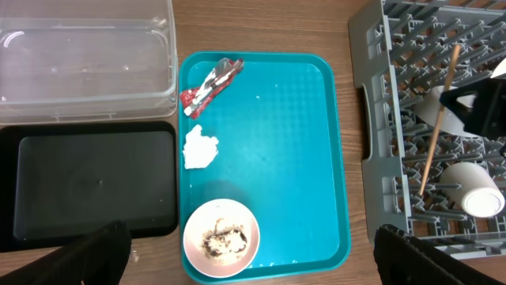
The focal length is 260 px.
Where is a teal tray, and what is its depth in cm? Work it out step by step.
Position in the image: (274, 170)
Edge pixels: (180, 169), (342, 159)
Size in the image = √((342 − 180)² + (169 − 159)²) = 162 px
True size ≈ 30.4 cm
Depth = focal length × true size ÷ size in the image = 260 × 30.4 ÷ 162 = 48.8 cm
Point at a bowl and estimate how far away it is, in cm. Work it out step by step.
Position in the image: (225, 209)
Edge pixels: (183, 238), (259, 238)
Size in the image = 259 − 183 = 76 px
True size ≈ 12.2 cm
Depth = focal length × true size ÷ size in the image = 260 × 12.2 ÷ 76 = 41.7 cm
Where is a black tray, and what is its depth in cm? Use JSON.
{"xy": [88, 173], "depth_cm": 43.1}
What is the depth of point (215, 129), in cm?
47.7
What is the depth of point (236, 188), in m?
0.467
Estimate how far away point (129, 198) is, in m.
0.435
